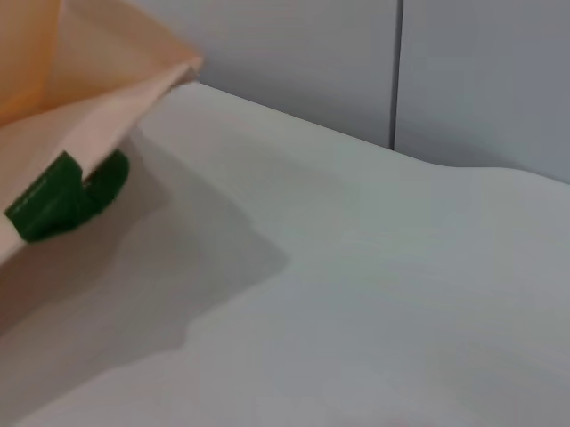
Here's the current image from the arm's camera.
- Checking: how far is the point at x=242, y=254 from my camera right now?
- About 34.0 centimetres.
- How far is the point at x=321, y=373 from me, looking through this camera?
- It's 27.5 centimetres away.
- How far is the point at x=477, y=310 from where the picture was taken?
- About 29.8 centimetres from the camera.
- Tell me the distance between the camera and the point at x=417, y=354.
- Maybe 27.9 centimetres.
- How far apart are the point at x=452, y=75 and the point at x=210, y=250 in real space, point to point?
- Looks like 20.3 centimetres.
- 70 centimetres: is the point at x=210, y=250 farther than that from the camera? Yes or no?
- no
